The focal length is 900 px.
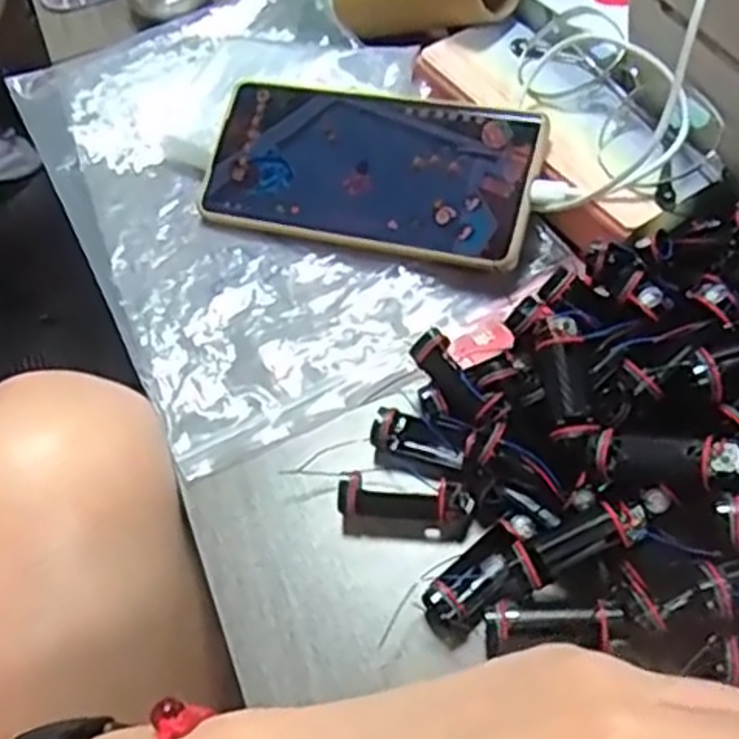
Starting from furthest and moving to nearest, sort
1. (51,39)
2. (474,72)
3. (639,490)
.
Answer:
(51,39) > (474,72) > (639,490)

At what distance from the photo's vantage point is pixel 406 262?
0.414m

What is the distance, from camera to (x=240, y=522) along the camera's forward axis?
35.4 centimetres

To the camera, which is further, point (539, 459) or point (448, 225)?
point (448, 225)

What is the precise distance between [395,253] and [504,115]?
80 mm

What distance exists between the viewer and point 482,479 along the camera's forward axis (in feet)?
1.105

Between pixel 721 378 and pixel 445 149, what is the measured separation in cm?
17.2

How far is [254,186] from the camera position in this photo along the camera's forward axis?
1.444 ft

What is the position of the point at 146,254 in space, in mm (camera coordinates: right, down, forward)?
(-110, -56, 439)

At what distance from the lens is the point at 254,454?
1.215 feet

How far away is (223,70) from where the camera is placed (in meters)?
0.477

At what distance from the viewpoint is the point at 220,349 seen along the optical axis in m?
0.400

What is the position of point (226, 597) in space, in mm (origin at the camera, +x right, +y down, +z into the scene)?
(-54, 86, 341)

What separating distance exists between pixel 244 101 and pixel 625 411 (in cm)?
25.3

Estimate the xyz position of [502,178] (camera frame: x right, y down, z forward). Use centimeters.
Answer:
(6.0, -8.6, 40.2)

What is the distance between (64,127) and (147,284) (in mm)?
133

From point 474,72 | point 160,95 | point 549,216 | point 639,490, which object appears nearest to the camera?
point 639,490

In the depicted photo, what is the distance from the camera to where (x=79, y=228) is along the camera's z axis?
1.501 feet

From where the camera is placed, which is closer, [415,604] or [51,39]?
[415,604]

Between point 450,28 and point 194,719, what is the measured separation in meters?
0.365

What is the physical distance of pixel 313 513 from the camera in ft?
1.160

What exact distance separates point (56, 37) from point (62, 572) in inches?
15.63
